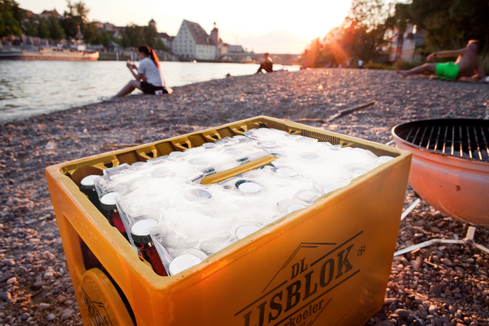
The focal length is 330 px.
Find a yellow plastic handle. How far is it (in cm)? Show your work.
Location: (237, 169)
Endpoints: (200, 183), (277, 157)
Span in pixels = √((277 - 200)² + (183 - 157)²) = 81 px
True span ≈ 11.4 cm
Depth = focal length · true span / span in pixels = 330 · 11.4 / 81 = 46.4 cm
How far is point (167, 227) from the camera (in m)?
0.36
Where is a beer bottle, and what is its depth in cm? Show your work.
Location: (147, 244)
Endpoints: (138, 221), (159, 275)
Span in pixels = √((159 - 138)² + (275 - 221)²) = 58 px
True span ≈ 6.6 cm
Depth = focal length · true span / span in pixels = 330 · 6.6 / 58 = 37.6 cm
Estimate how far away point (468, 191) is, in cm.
54.9
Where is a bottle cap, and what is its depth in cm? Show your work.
Location: (244, 228)
Endpoints: (229, 231), (262, 224)
Span in pixels = √((262 - 229)² + (231 - 224)²) = 34 px
True span ≈ 3.8 cm
Depth = focal length · true span / span in pixels = 330 · 3.8 / 34 = 36.9 cm
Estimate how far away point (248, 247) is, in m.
0.33
